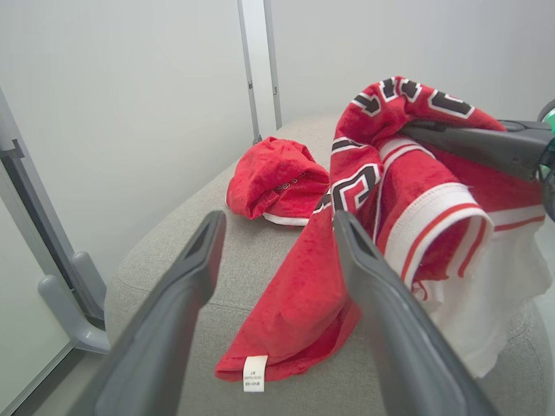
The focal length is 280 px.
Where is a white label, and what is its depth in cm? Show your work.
Position in the image: (253, 376)
Edge pixels: (252, 392), (256, 356)
Apparent span = √((256 - 252)² + (392 - 356)²) = 36 px
Real span ≈ 3.2 cm
Depth = focal length × real span / apparent span = 280 × 3.2 / 36 = 24.9 cm
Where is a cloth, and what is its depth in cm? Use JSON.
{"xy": [433, 203], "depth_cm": 13.7}
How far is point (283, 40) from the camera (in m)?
1.317
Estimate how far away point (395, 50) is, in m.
1.166
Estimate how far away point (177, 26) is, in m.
0.877
